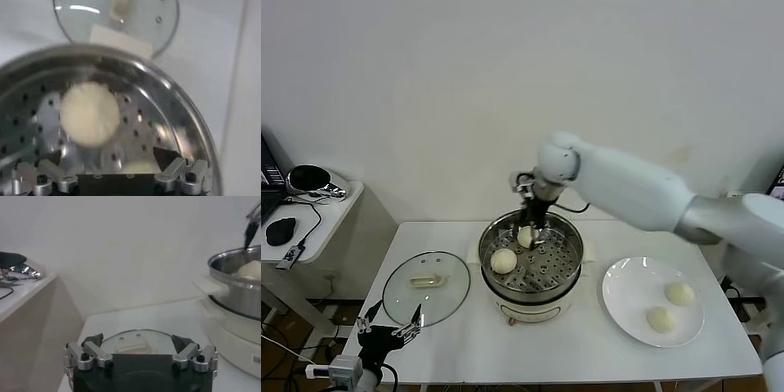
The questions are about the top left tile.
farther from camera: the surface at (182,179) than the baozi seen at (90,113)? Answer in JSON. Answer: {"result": false}
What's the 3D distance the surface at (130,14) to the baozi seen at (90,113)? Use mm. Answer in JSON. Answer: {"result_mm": 292}
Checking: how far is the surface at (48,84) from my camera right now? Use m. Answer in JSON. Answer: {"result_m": 0.282}
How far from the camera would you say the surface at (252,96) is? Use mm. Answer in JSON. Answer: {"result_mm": 496}
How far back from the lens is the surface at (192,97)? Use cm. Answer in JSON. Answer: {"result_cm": 52.0}
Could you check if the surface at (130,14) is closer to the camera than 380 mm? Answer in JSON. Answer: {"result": false}
